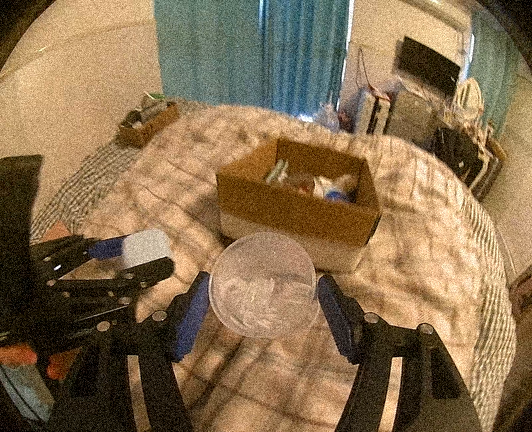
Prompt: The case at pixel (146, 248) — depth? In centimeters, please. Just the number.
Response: 15.7

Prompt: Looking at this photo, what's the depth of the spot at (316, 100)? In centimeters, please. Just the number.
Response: 205.2

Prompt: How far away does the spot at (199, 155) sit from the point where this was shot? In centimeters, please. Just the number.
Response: 38.1

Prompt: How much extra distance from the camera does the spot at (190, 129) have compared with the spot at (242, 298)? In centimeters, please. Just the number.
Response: 34.7

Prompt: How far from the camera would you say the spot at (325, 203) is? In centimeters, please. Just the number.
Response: 18.9

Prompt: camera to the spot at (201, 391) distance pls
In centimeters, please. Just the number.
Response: 13.5

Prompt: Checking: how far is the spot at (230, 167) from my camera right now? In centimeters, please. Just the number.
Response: 24.6

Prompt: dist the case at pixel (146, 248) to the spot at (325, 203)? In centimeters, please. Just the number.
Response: 16.8

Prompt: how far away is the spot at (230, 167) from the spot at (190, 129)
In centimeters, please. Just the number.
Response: 30.9

